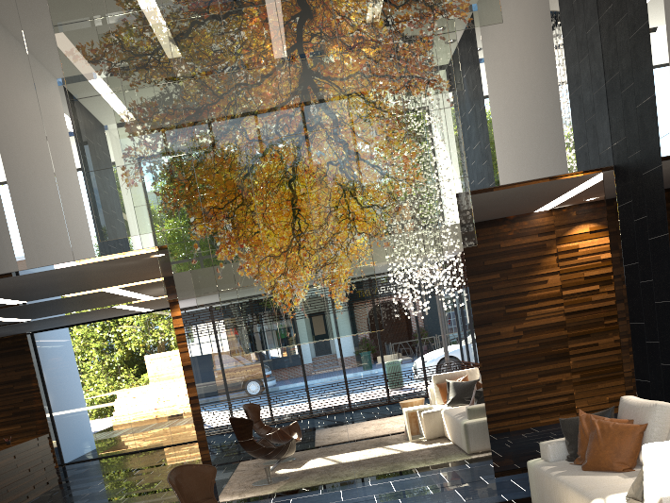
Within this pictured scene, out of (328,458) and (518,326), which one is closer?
(328,458)

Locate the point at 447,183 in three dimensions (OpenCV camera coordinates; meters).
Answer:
(0.95, -0.54, 7.32)

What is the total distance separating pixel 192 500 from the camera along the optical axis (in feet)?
19.5

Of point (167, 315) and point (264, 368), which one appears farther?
point (167, 315)

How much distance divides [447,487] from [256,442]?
6.49 ft

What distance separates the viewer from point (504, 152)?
8290 mm

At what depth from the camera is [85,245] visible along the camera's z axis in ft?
26.7

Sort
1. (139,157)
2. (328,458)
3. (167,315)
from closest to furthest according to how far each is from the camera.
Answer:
(139,157), (328,458), (167,315)

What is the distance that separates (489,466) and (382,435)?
45.0 inches

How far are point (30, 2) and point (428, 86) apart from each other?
375 cm

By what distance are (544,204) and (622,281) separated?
2412mm

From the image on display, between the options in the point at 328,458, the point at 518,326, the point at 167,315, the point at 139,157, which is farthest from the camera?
the point at 167,315

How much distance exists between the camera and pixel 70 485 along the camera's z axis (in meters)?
13.2

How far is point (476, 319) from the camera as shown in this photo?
1106cm

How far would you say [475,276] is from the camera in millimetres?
11122

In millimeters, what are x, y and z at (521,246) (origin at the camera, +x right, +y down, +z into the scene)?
(2460, -48, 11170)

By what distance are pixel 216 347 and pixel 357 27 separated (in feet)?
9.99

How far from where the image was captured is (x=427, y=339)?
8101 millimetres

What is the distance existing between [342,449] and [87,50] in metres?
4.10

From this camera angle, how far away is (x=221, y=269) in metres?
7.21

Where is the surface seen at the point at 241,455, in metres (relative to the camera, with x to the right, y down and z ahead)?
(-0.94, 1.98, 7.95)

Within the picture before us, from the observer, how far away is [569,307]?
36.4 feet

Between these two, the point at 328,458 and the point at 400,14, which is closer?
the point at 400,14
